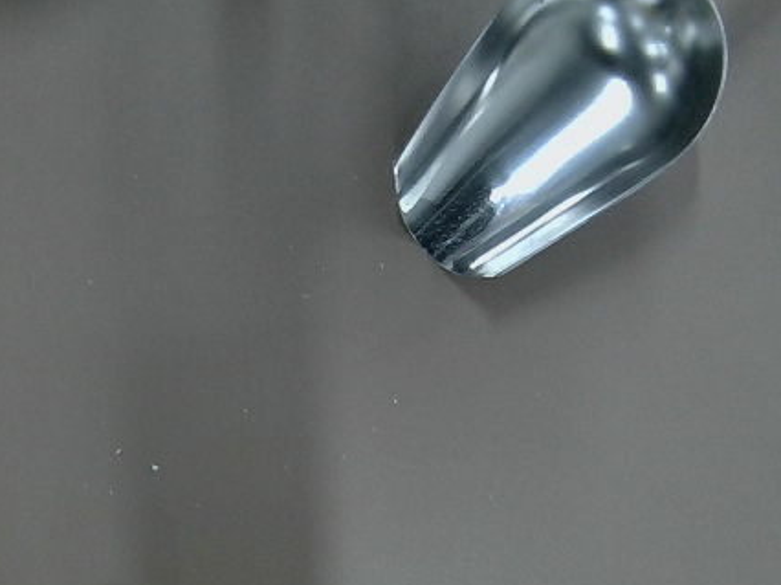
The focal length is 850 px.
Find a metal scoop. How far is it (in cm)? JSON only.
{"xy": [589, 85], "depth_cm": 35.9}
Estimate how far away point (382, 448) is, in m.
0.39
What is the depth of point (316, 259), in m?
0.40
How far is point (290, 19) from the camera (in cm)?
39.7
